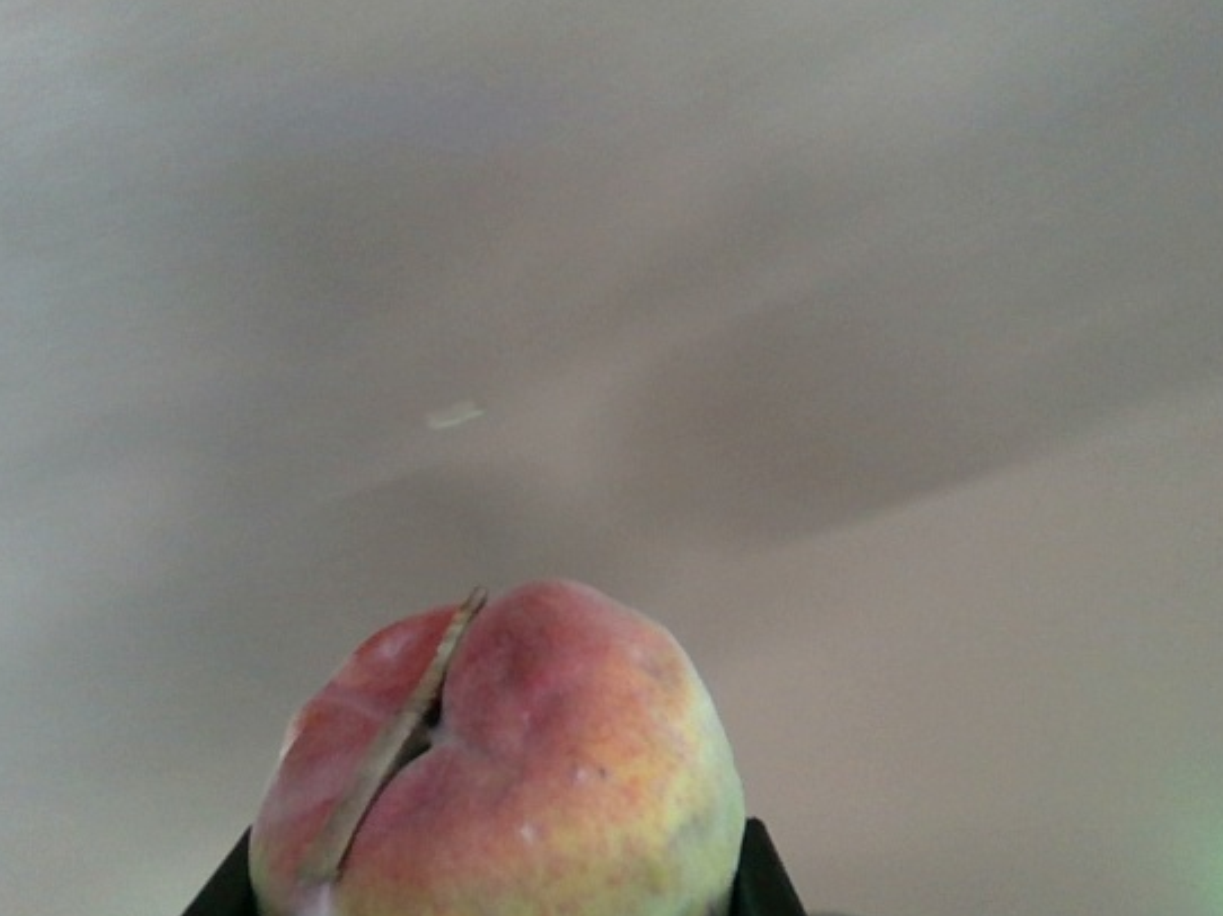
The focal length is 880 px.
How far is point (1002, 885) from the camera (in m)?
0.353
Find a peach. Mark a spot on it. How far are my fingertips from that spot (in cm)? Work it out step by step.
Where the fingertips would meet: pixel (507, 847), depth: about 16.4 cm
Peach: pixel (522, 903), depth: about 10.9 cm
Ahead = object depth - fingertip depth = 10.9 - 16.4 = -5.5 cm
Right of the fingertips: about 0.5 cm
Down from the fingertips: about -1.3 cm
Distance = sqrt(ahead^2 + right^2 + down^2) = sqrt((-5.5)^2 + 0.5^2 + (-1.3)^2) = 5.7 cm
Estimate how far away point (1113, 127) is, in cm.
17.8
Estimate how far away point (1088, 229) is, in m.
0.191
